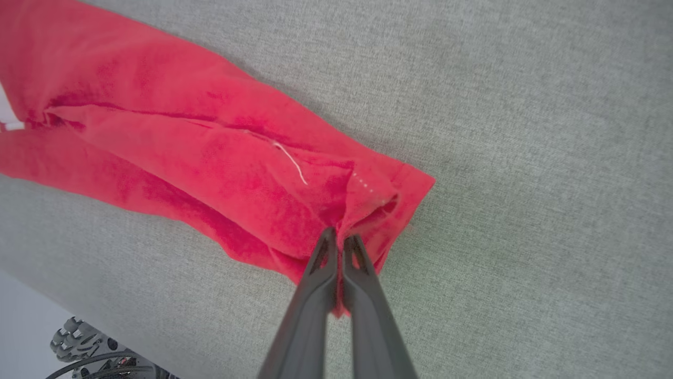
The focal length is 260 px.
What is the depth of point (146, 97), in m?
0.157
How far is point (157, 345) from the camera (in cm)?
19.3
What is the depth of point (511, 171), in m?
0.140
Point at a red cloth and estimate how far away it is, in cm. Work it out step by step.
Location: (160, 135)
Edges: (169, 218), (228, 61)
Size in pixels = sqrt((228 - 169)^2 + (218 - 61)^2) = 168 px
Real size ≈ 10.3 cm
Depth = focal length * real size / size in pixels = 260 * 10.3 / 168 = 15.9 cm
